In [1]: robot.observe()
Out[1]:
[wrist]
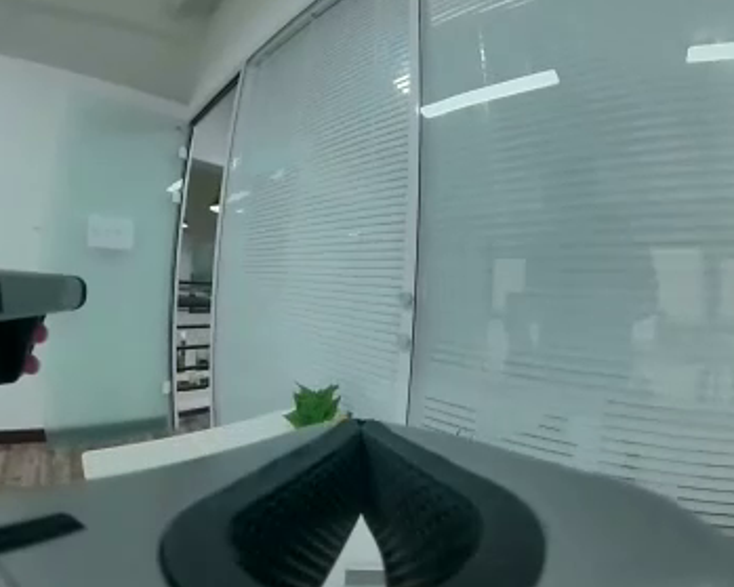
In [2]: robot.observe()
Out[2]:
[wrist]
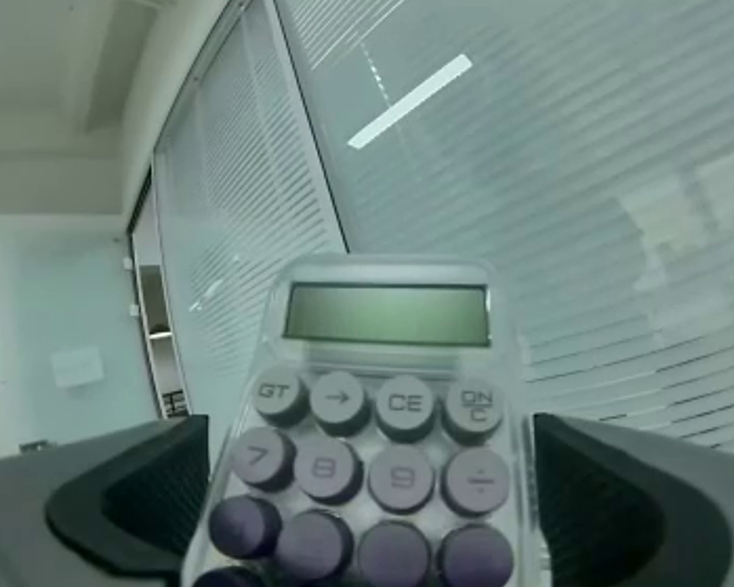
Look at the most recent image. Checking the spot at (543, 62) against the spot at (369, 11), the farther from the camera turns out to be the spot at (369, 11).
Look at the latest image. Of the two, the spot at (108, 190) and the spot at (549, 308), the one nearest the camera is the spot at (549, 308).
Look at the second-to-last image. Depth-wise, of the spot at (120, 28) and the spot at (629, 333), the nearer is the spot at (629, 333).
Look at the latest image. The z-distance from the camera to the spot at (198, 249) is 1.03 m.
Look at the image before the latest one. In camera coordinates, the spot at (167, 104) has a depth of 1.96 m.
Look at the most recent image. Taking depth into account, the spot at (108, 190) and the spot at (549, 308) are 2.99 m apart.
